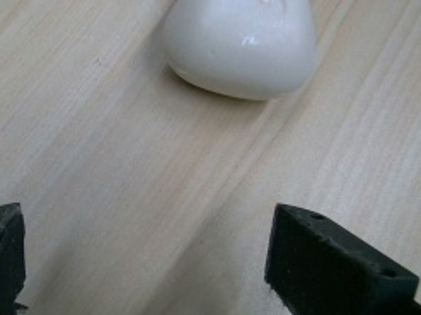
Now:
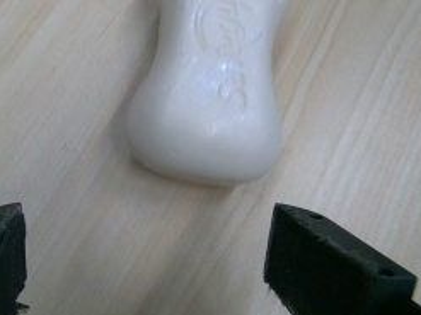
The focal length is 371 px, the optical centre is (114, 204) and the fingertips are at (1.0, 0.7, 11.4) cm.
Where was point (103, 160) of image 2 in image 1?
[134, 77]
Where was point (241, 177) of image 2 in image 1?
[276, 87]
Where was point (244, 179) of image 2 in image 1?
[279, 90]
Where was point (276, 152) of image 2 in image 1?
[312, 67]
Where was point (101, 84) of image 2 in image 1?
[137, 6]
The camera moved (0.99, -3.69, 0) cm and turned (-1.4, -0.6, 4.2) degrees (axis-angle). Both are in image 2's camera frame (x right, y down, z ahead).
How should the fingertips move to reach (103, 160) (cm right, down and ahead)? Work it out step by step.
Same point in image 1: (134, 77)
Lens distortion: small
Corrected for the turn = (134, 77) rotated by (1.4, 0.6, -4.2) degrees = (128, 65)
Parallax in y = 65 − 160 = -95 px
Pixels from centre = 65 − 204 = -139 px
Depth = (focal length × move down − pixels from centre × move ahead) / parallax = (371 × (-3.69) − (-139) × 0) / (-95) = (-1368.99 − 0) / (-95) = -1368.99 / (-95) = 14.4 cm
Right of the camera = (x − centre x) × depth / focal length = (103 − 114) × 14.4 / 371 = -0.4 cm
Down from the camera = (y − centre y) × depth / focal length = (160 − 204) × 14.4 / 371 = -1.7 cm
From the fingertips = (right, down, depth) − fingertips = (-0.4, -1.7, 14.4) − (1.0, 0.7, 11.4) = (-1.4, -2.4, 3.0) cm
Between the fingers? no
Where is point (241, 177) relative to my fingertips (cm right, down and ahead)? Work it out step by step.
Same point in image 1: (276, 87)
Lens distortion: small
Corrected for the turn = (276, 87) rotated by (1.4, 0.6, -4.2) degrees = (273, 65)
Parallax in y = 65 − 177 = -112 px
Pixels from centre = 65 − 204 = -139 px
Depth = (focal length × move down − pixels from centre × move ahead) / parallax = (371 × (-3.69) − (-139) × 0) / (-112) = (-1368.99 − 0) / (-112) = -1368.99 / (-112) = 12.2 cm
Right of the camera = (x − centre x) × depth / focal length = (241 − 114) × 12.2 / 371 = 4.2 cm
Down from the camera = (y − centre y) × depth / focal length = (177 − 204) × 12.2 / 371 = -0.9 cm
From the fingertips = (right, down, depth) − fingertips = (4.2, -0.9, 12.2) − (1.0, 0.7, 11.4) = (3.2, -1.6, 0.8) cm
Between the fingers? maybe
